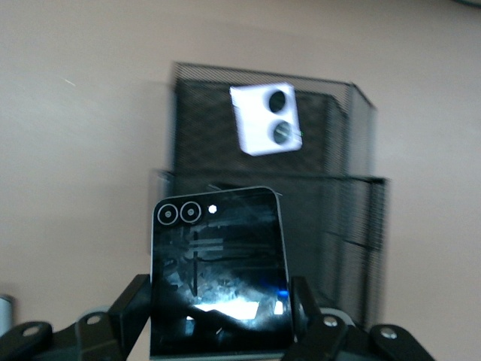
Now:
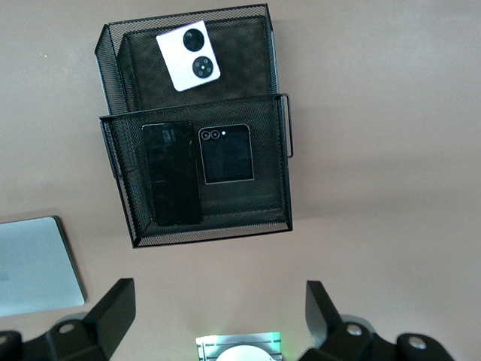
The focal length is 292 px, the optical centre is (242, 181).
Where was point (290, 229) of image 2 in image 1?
hidden
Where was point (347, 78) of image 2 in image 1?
[399, 171]
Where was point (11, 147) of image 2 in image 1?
out of view
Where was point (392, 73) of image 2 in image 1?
[438, 173]
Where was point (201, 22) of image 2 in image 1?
[287, 85]
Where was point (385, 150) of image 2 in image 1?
[427, 250]
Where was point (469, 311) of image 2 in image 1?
out of view
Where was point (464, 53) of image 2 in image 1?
out of view
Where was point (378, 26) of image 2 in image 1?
[428, 127]
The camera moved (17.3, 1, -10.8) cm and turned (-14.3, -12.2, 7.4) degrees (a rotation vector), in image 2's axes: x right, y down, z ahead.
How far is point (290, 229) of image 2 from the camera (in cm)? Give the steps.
Match in image 1: hidden, so can't triangulate
Estimated depth ≈ 43.8 cm
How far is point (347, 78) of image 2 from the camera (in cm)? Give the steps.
Match in image 1: (399, 171)
Lens distortion: small
Corrected for the turn = (399, 171) rotated by (14.3, 12.2, -7.4) degrees = (495, 58)
Disparity in x = 495 - 347 = 148 px
Pixels from centre = 495 - 242 = 253 px
Depth = (focal length × move right - pixels from centre × move ahead) / disparity = (292 × 17.3 - 253 × (-10.8)) / 148 = (5051.6 - (-2732.4)) / 148 = 7784 / 148 = 52.6 cm
